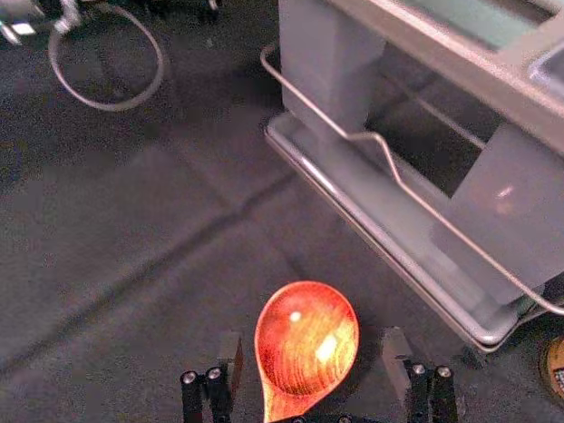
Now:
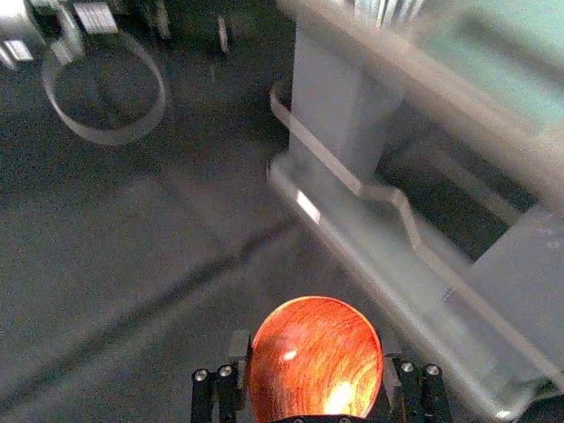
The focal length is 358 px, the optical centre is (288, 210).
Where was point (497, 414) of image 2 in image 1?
[483, 337]
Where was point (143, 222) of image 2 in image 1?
[151, 185]
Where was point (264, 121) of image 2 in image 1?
[261, 84]
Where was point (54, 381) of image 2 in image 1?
[83, 325]
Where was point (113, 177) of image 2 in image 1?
[122, 146]
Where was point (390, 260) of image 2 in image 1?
[382, 206]
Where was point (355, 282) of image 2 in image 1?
[351, 230]
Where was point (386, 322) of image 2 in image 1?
[380, 264]
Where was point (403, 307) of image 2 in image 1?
[396, 249]
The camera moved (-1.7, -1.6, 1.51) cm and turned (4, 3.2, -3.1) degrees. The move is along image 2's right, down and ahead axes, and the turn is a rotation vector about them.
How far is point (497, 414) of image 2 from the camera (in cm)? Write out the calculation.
In image 1: (483, 337)
Lens distortion: small
Without the rotation = (483, 337) rotated by (-4, -3.2, 3.1) degrees = (455, 372)
Disparity in x = 455 - 497 = -42 px
Pixels from centre = 455 - 288 = 167 px
Depth = (focal length * move right - pixels from centre * move ahead) / disparity = (358 * (-1.7) - 167 * 1.51) / (-42) = (-608.6 - 252.17) / (-42) = -860.77 / (-42) = 20.5 cm
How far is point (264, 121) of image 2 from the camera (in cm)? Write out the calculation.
In image 1: (261, 84)
Lens distortion: small
Without the rotation = (261, 84) rotated by (-4, -3.2, 3.1) degrees = (248, 109)
Disparity in x = 248 - 264 = -16 px
Pixels from centre = 248 - 288 = -40 px
Depth = (focal length * move right - pixels from centre * move ahead) / disparity = (358 * (-1.7) - (-40) * 1.51) / (-16) = (-608.6 - (-60.4)) / (-16) = -548.2 / (-16) = 34.3 cm
